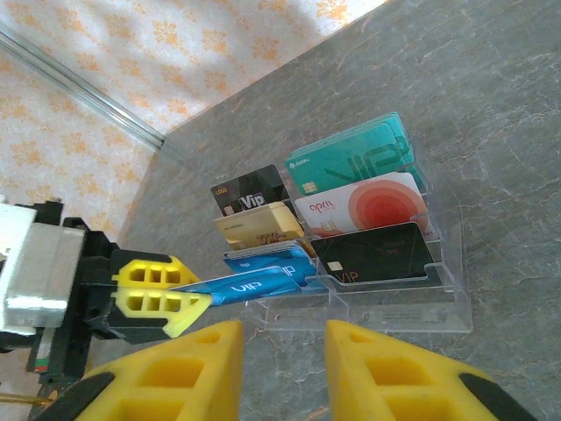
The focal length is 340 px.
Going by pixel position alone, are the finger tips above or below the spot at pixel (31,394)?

In the picture, the finger tips are above the spot at pixel (31,394).

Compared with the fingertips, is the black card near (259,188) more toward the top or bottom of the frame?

The black card near (259,188) is nearer the top of the frame than the fingertips.

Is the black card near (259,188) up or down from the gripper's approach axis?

Go down.

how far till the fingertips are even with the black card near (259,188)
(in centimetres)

Around 21.1 centimetres to go.

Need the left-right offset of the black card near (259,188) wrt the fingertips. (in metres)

Close to 0.022 metres left.

